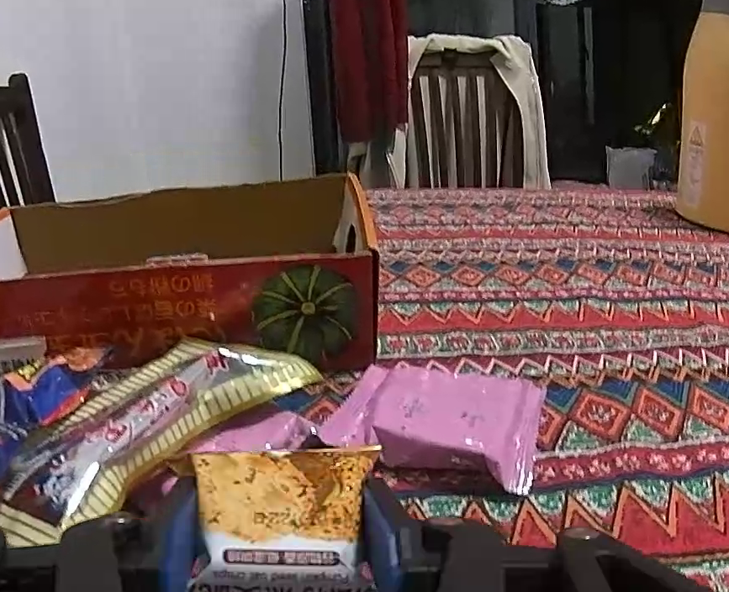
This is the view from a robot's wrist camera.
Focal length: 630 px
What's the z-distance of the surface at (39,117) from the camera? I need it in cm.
133.9

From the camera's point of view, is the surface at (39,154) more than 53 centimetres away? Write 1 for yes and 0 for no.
1

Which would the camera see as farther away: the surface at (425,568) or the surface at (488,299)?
surface at (488,299)

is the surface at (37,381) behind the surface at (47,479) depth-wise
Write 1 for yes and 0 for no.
1

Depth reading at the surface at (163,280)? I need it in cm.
32.8

